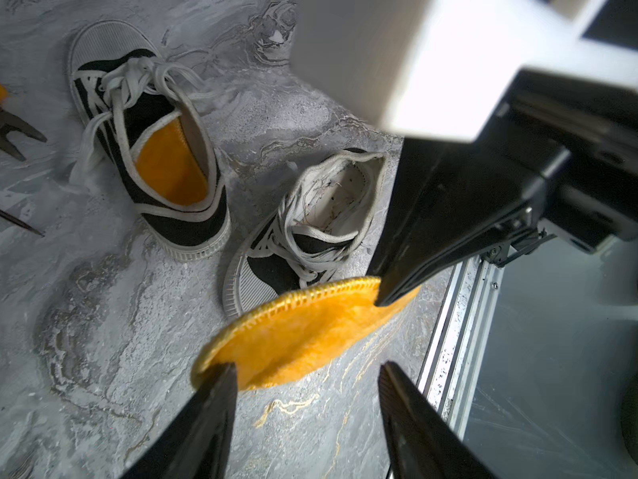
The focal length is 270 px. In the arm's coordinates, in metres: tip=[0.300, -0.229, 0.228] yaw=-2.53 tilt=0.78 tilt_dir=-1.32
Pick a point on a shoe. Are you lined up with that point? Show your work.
Shoe: at (294, 252)
Spot straight below the gripper: (292, 362)
Error right in the picture: about 0.030 m
Error up in the picture: about 0.065 m
Picture right, in the arm's axes = (cos(yaw), sin(yaw)) = (cos(-2.53), sin(-2.53)) = (-0.819, -0.574)
Picture up, in the arm's axes = (-sin(yaw), cos(yaw)) = (0.574, -0.819)
Move = error right * picture right + error up * picture up = 0.030 * (-0.819, -0.574) + 0.065 * (0.574, -0.819) = (0.013, -0.070) m
Target = tip + move = (0.300, -0.229) + (0.013, -0.070) = (0.313, -0.299) m
Distance to move = sqrt(0.013^2 + (-0.070)^2) = 0.071 m
Lined up (within 0.02 m)? 0.071 >= 0.02, so no
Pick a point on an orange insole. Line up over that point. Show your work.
Orange insole: at (169, 170)
Spot straight below the gripper: (292, 362)
Error right in the picture: about -0.086 m
Error up in the picture: about 0.141 m
Picture right, in the arm's axes = (cos(yaw), sin(yaw)) = (cos(-2.53), sin(-2.53)) = (-0.819, -0.574)
Picture up, in the arm's axes = (-sin(yaw), cos(yaw)) = (0.574, -0.819)
Move = error right * picture right + error up * picture up = -0.086 * (-0.819, -0.574) + 0.141 * (0.574, -0.819) = (0.151, -0.066) m
Target = tip + move = (0.300, -0.229) + (0.151, -0.066) = (0.451, -0.295) m
Distance to move = sqrt(0.151^2 + (-0.066)^2) = 0.165 m
Lined up already (within 0.02 m)? 0.165 >= 0.02, so no
